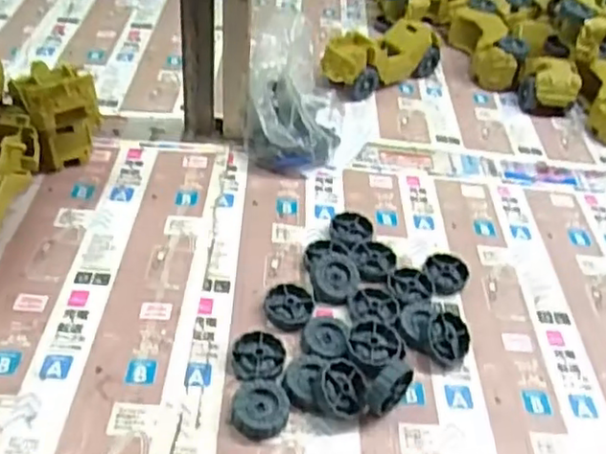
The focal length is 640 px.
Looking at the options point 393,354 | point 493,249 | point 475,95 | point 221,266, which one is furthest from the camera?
point 475,95

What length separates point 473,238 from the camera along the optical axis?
0.602 m

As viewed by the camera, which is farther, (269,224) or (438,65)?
(438,65)

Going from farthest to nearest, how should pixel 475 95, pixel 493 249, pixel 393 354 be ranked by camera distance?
pixel 475 95 > pixel 493 249 > pixel 393 354

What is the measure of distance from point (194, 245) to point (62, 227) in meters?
0.117

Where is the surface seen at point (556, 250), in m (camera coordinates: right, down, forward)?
(0.237, 0.022, 0.600)

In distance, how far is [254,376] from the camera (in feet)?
1.473

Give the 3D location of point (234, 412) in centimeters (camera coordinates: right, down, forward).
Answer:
(-4.6, 12.3, 42.6)

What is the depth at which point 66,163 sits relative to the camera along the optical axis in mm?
612

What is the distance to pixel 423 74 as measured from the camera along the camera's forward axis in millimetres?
808

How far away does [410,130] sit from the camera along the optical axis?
0.725 meters

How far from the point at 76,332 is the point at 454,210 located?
36.5 centimetres

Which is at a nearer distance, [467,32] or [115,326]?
[115,326]

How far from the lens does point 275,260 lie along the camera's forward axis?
1.799 ft

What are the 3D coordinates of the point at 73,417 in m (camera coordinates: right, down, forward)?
(-0.152, 0.126, 0.424)

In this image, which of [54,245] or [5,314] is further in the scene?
[54,245]

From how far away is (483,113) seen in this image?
77.1 centimetres

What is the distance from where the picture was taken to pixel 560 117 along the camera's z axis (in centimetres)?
78.5

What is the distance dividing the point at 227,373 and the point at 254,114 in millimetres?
265

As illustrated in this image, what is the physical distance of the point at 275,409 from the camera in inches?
16.92

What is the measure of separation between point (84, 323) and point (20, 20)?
0.533m

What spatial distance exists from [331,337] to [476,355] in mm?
115

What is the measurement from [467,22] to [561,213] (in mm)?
335
